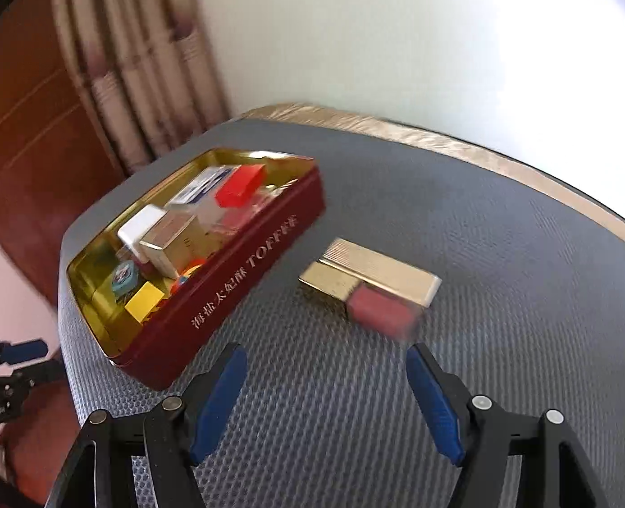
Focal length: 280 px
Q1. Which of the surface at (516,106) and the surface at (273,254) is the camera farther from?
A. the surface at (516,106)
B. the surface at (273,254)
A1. A

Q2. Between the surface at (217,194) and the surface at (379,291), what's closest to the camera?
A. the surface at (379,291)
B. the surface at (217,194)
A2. A

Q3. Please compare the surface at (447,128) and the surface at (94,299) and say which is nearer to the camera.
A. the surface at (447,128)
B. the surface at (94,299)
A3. B

